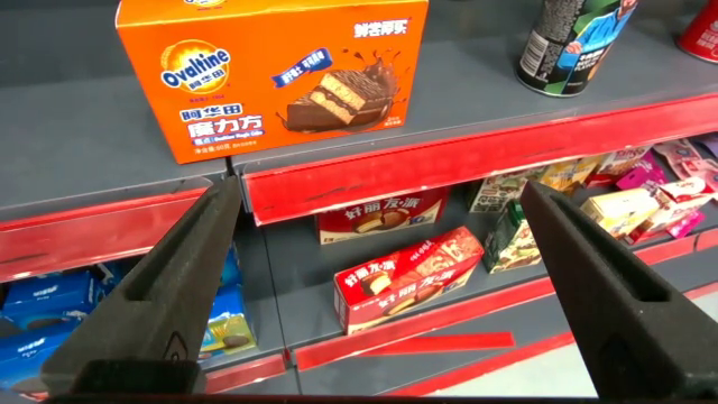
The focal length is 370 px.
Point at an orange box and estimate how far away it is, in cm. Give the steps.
Position in the image: (275, 73)
Opposite edges: (139, 81), (412, 81)
Span in pixels = 412 − 139 = 273 px
Real span ≈ 18.0 cm
Depth = focal length × real span / span in pixels = 370 × 18.0 / 273 = 24.4 cm
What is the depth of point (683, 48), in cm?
40.5
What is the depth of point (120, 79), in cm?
33.0
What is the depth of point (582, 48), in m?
0.309
